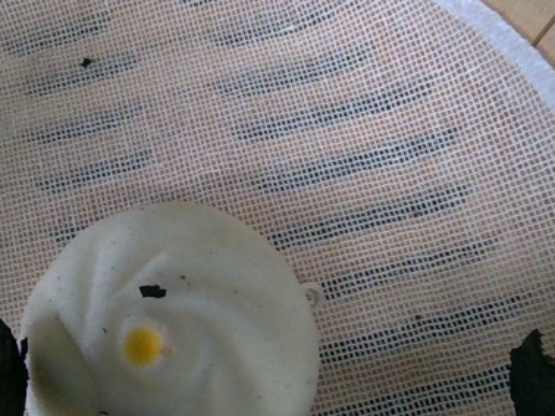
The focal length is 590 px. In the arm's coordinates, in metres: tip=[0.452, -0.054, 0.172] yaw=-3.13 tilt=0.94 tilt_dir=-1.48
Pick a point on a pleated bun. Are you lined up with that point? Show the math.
Pleated bun: at (165, 350)
Spot straight below the gripper: (260, 365)
Gap right in the picture ≈ -0.014 m
Gap up in the picture ≈ -0.001 m
Picture right, in the arm's axes = (cos(yaw), sin(yaw)) = (cos(-3.13), sin(-3.13)) = (-1.000, -0.012)
Picture up, in the arm's axes = (-sin(yaw), cos(yaw)) = (0.012, -1.000)
Move = gap right · picture right + gap up · picture up = -0.014 · (-1.000, -0.012) + (-0.001) · (0.012, -1.000) = (0.014, 0.001) m
New position = tip + move = (0.452, -0.054) + (0.014, 0.001) = (0.466, -0.053) m
Length of the move = √(0.014² + 0.001²) = 0.014 m
Lined up (within 0.02 m)? 0.014 < 0.02, so yes
